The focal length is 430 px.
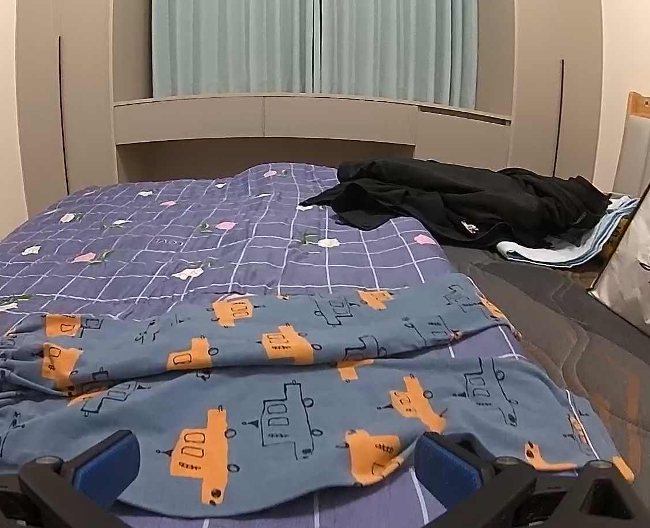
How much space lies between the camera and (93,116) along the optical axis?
5.611 ft

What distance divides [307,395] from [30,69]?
2.144 m

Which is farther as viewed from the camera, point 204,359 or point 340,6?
point 340,6

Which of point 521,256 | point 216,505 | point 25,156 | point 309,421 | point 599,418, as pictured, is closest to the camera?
point 216,505

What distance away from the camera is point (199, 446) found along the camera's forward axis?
289 mm

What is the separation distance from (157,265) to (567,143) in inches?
79.94

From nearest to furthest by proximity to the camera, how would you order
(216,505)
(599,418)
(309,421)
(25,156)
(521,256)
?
(216,505)
(309,421)
(599,418)
(521,256)
(25,156)

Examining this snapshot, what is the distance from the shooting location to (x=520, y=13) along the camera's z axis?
5.414ft

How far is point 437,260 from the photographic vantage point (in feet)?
2.175

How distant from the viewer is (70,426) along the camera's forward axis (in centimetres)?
27.0

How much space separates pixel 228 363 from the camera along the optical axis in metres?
0.371

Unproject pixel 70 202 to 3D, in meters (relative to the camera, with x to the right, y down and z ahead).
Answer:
(-0.763, -0.213, 1.142)

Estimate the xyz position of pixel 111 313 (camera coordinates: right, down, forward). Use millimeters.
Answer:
(-277, 59, 510)

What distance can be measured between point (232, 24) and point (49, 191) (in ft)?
4.227

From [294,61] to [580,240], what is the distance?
174.1cm

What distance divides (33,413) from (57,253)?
0.502m

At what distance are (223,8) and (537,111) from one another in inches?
65.69

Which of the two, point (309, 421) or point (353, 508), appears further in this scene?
point (309, 421)

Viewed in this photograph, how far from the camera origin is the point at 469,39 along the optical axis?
2.102 m

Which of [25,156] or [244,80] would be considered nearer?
[25,156]

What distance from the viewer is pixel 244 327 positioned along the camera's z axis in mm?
442

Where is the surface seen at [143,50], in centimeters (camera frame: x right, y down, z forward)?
(-92.4, -119.7, 197.3)

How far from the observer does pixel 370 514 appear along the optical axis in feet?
0.772
